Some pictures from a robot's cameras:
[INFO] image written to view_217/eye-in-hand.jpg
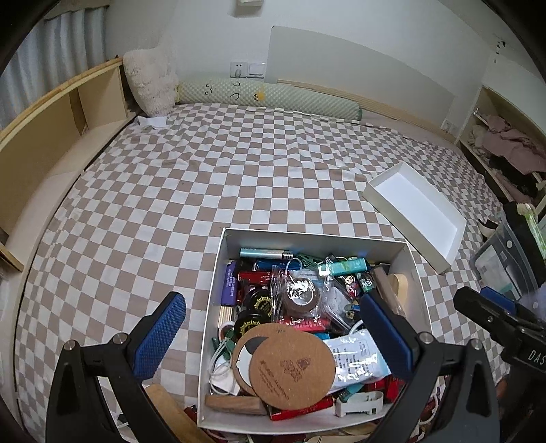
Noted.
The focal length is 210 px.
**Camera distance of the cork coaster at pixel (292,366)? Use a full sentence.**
The cork coaster at pixel (292,366) has a depth from the camera of 199 mm.

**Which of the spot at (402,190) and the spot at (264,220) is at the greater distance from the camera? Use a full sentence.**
Depth comparison of the spot at (402,190) and the spot at (264,220): the farther is the spot at (402,190).

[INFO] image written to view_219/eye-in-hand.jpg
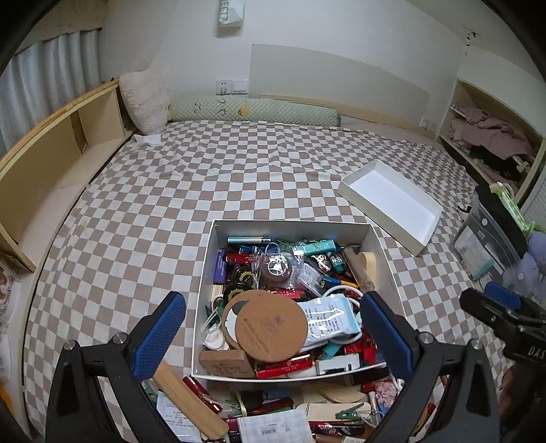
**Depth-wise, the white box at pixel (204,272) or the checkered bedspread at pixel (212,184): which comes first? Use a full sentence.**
Between the white box at pixel (204,272) and the checkered bedspread at pixel (212,184), the lens is nearest to the white box.

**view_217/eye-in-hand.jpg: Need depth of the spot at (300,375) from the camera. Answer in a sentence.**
The distance from the camera to the spot at (300,375) comes out to 192 mm.

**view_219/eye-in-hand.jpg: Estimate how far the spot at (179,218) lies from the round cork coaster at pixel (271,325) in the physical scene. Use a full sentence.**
The vector from the round cork coaster at pixel (271,325) to the spot at (179,218) has a length of 372 mm.

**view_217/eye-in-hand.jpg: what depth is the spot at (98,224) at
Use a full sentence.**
Along the camera's viewing axis, the spot at (98,224) is 368 mm out.

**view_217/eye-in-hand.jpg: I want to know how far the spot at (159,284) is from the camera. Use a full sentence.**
Relative to the camera, the spot at (159,284) sits at a depth of 335 mm.

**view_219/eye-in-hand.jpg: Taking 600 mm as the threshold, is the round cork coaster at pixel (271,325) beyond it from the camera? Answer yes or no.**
no

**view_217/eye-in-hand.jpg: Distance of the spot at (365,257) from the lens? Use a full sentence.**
In camera coordinates, the spot at (365,257) has a depth of 346 mm.

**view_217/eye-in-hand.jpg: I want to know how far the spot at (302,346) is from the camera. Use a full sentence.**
The spot at (302,346) appears at a camera distance of 214 mm.

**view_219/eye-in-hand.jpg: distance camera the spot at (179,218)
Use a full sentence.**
The range from the camera to the spot at (179,218) is 501 mm.

